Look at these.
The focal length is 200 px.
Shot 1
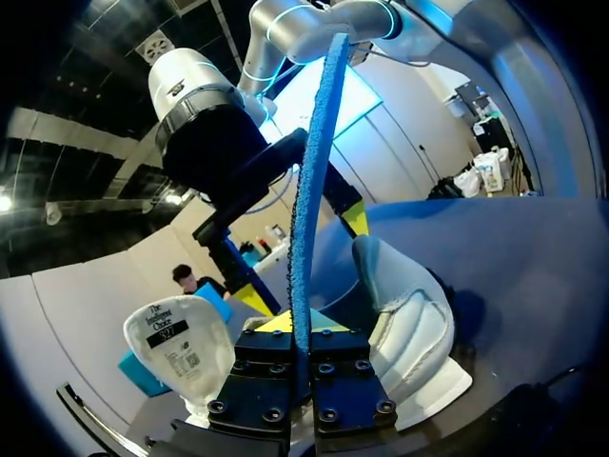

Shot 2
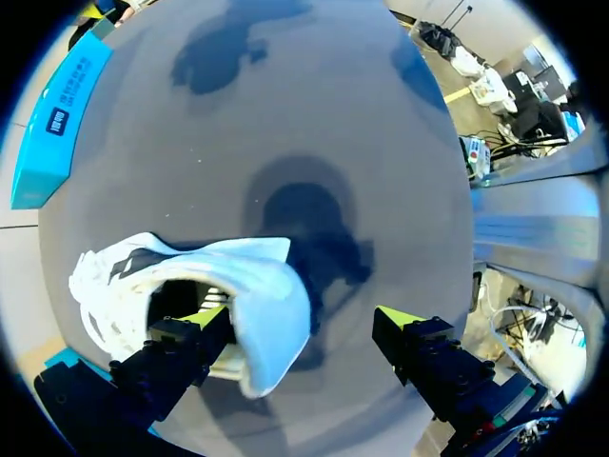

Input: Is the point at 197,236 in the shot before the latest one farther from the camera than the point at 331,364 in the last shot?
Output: No.
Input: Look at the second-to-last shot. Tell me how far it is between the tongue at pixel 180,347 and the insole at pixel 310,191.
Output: 143 mm.
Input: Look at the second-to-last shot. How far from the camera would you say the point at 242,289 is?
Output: 151 mm.
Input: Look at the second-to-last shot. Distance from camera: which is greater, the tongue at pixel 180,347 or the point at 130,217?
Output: The point at 130,217.
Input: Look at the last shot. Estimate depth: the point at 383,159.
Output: 182 mm.
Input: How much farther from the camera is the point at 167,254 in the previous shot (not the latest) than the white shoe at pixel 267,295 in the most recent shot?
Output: 2228 mm.
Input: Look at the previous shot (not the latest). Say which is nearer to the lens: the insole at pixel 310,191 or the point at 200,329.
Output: The insole at pixel 310,191.
